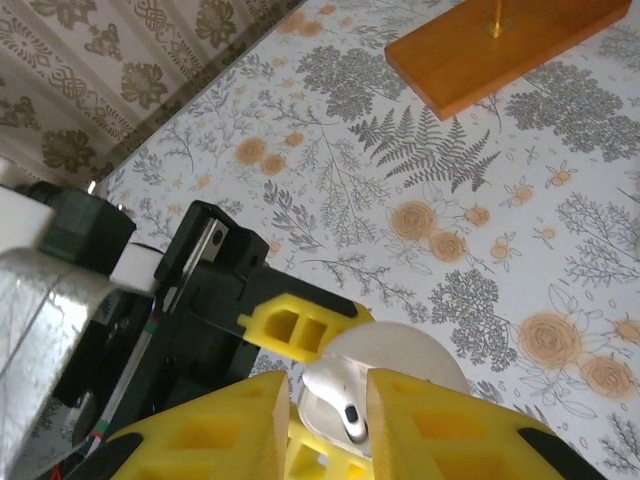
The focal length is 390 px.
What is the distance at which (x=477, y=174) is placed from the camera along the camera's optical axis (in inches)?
14.46

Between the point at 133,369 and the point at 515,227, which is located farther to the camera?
the point at 515,227

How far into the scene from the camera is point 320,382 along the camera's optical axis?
4.32 inches

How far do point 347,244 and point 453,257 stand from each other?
0.098m

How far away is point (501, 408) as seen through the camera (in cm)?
6.9

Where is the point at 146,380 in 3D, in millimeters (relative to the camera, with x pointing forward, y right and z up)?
(130, -59, -47)

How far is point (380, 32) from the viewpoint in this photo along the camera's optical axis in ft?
1.599

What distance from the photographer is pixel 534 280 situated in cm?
31.3

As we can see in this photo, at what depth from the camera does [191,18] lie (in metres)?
0.552

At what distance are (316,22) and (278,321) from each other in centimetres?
51.4

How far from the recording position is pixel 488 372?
29.6cm

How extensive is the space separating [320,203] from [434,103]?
0.510 ft

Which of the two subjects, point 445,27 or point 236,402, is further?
point 445,27

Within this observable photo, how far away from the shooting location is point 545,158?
35.4 centimetres

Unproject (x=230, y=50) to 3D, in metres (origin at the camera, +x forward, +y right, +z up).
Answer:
(0.618, -0.147, 0.301)

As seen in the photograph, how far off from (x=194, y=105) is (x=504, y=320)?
1.530ft

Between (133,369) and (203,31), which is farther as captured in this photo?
(203,31)

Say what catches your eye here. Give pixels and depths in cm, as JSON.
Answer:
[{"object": "earbud", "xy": [335, 384], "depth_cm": 10.9}]
